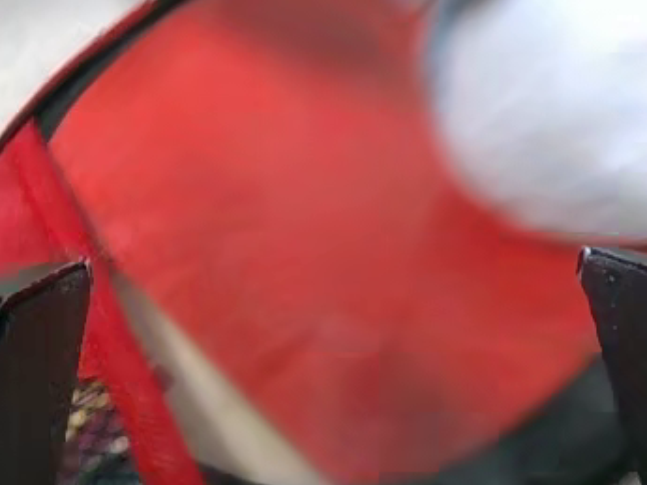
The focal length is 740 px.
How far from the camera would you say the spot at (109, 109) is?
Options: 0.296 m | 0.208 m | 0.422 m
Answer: 0.208 m
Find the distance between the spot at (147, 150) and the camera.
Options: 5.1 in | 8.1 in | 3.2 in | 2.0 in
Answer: 8.1 in
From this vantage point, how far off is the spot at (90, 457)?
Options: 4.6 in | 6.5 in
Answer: 6.5 in
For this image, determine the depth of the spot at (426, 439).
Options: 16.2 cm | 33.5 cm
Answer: 16.2 cm
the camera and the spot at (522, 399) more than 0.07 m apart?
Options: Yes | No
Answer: Yes
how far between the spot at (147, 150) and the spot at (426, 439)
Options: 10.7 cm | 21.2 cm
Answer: 10.7 cm
